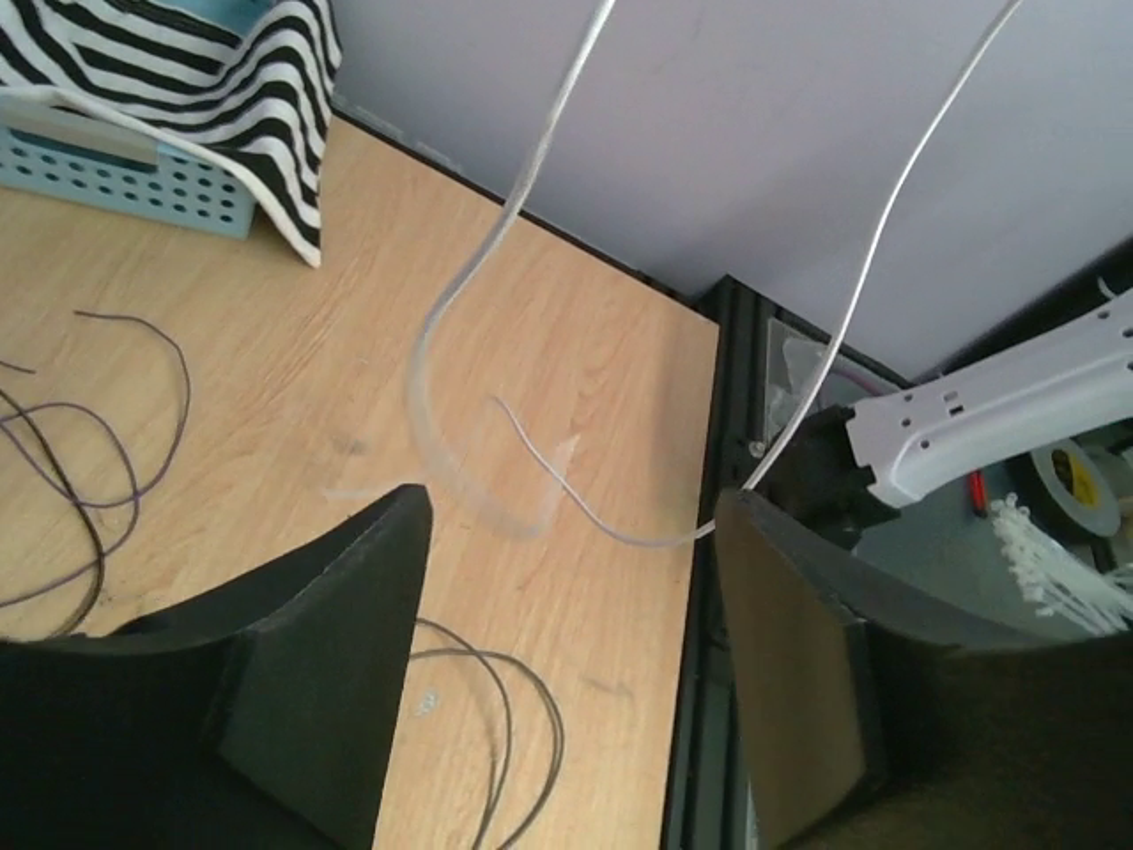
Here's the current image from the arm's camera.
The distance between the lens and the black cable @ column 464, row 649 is 17 inches.
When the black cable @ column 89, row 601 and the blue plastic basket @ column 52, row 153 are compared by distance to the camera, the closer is the black cable.
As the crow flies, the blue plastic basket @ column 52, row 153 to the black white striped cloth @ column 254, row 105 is 5 inches.
